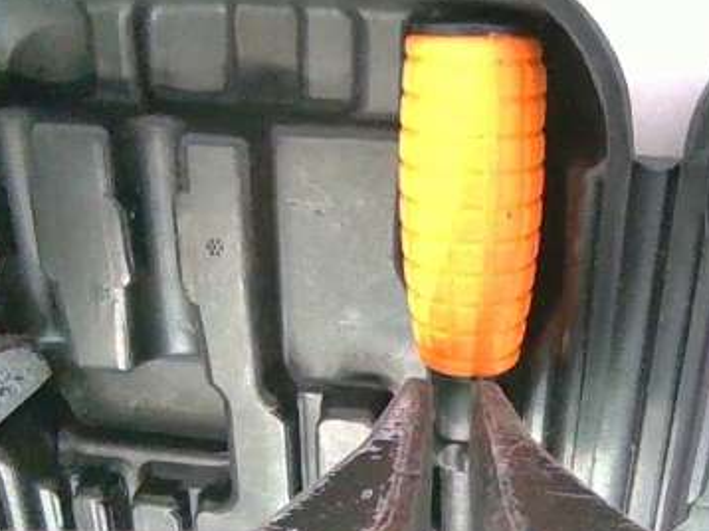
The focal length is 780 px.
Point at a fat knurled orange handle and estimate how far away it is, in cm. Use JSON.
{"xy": [472, 137], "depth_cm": 13.1}
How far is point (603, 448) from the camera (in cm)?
14.9
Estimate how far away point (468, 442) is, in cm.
15.7
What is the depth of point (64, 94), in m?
0.156
